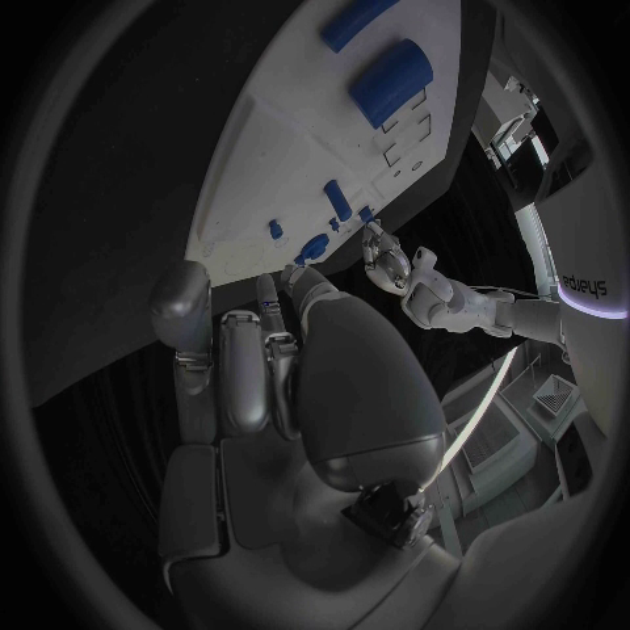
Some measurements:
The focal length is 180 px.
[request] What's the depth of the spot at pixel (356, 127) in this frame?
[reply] 13 centimetres.
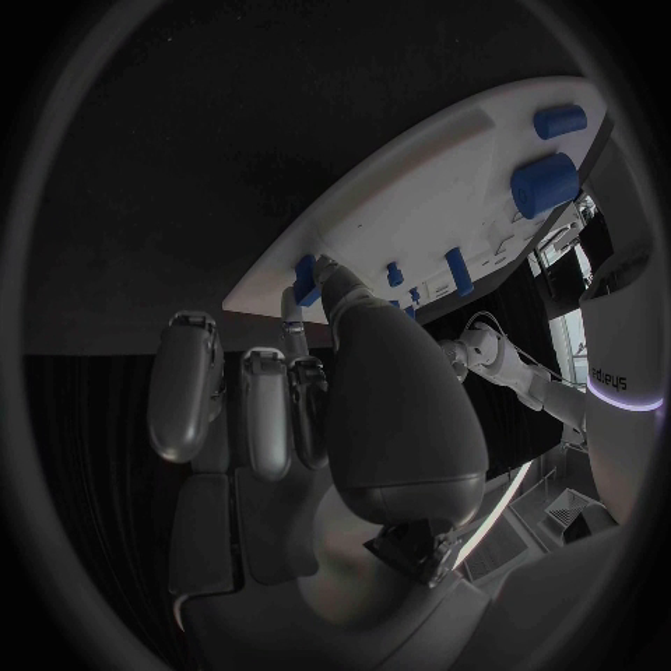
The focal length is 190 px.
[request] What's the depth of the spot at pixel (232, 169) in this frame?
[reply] 7 centimetres.
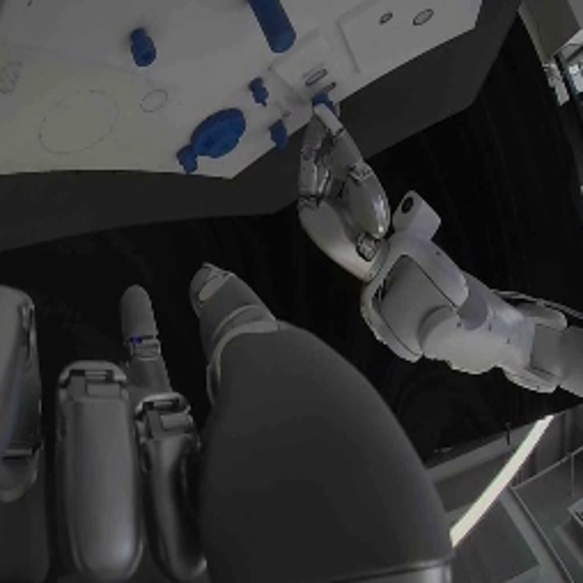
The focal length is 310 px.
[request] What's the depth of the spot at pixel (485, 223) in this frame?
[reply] 148 centimetres.
